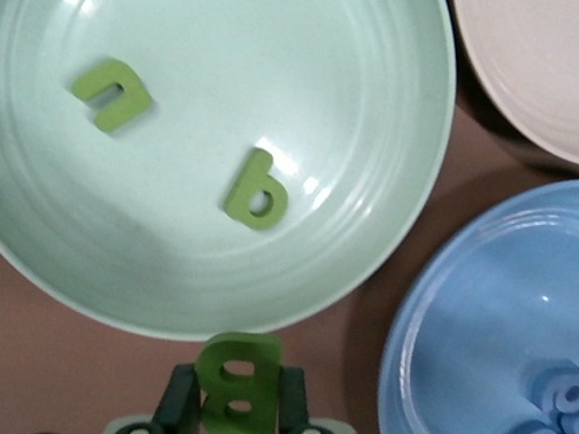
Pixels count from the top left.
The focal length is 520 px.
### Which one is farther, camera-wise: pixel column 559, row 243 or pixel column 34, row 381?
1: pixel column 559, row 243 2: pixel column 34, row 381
1: pixel column 559, row 243

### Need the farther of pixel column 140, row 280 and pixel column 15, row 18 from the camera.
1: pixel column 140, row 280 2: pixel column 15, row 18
1: pixel column 140, row 280

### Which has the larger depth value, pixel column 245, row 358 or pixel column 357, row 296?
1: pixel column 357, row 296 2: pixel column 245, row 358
1: pixel column 357, row 296

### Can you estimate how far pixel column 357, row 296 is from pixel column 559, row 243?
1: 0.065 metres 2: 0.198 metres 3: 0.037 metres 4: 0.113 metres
4: 0.113 metres

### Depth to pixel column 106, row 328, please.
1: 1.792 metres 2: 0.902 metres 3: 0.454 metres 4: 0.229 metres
4: 0.229 metres

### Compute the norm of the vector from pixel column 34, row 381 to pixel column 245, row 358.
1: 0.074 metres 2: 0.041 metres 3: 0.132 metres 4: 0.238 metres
3: 0.132 metres

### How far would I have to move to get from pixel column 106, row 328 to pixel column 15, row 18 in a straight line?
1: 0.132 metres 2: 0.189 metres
1: 0.132 metres

